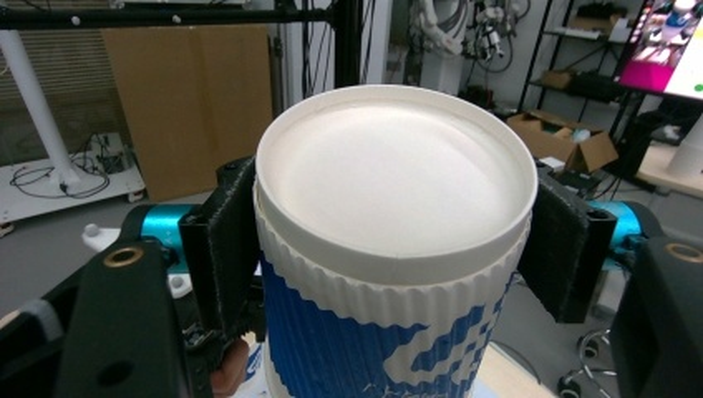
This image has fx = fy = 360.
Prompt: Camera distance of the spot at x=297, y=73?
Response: 1.937 m

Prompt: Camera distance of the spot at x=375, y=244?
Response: 0.072 m

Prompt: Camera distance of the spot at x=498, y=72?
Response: 3.176 m

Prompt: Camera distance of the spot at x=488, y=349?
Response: 0.563 m

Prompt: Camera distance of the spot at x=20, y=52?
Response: 1.599 m

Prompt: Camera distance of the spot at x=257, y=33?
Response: 1.814 m

